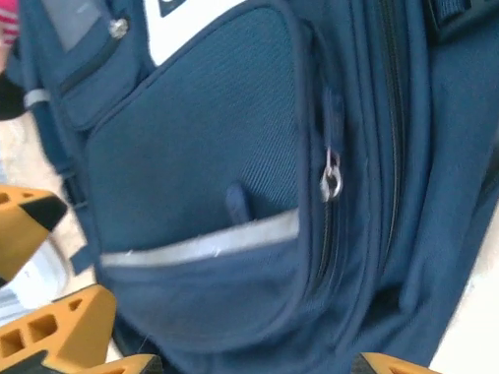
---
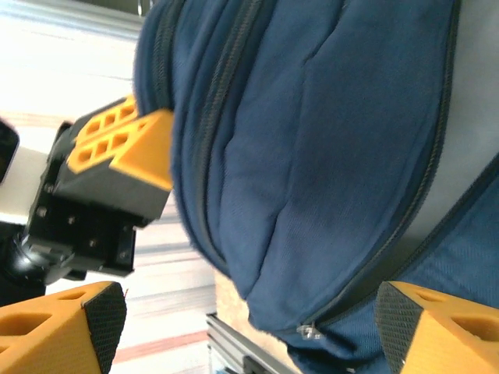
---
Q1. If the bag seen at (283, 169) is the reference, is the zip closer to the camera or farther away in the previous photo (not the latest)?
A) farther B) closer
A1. A

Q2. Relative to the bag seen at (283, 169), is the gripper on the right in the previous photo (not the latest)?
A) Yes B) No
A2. B

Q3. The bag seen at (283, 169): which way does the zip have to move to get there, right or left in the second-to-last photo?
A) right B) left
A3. A

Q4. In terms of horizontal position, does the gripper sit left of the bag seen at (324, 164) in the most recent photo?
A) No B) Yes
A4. B

